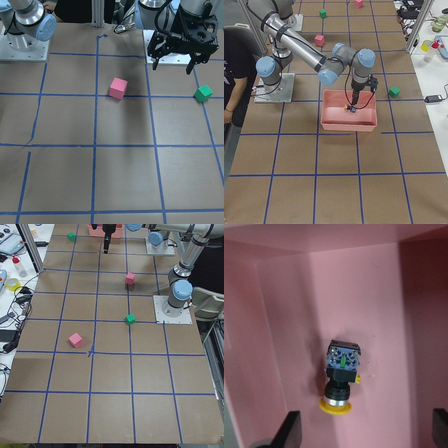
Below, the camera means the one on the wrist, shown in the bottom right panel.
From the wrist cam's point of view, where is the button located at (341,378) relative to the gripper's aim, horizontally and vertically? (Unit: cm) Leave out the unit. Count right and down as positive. (-2.1, -0.5)
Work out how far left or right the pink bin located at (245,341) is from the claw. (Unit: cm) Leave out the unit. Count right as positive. -10.4
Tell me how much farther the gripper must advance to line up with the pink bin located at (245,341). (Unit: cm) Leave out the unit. 3.6
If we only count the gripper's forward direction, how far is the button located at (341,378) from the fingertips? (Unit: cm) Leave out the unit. 7.4
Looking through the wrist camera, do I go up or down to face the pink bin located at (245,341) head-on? up
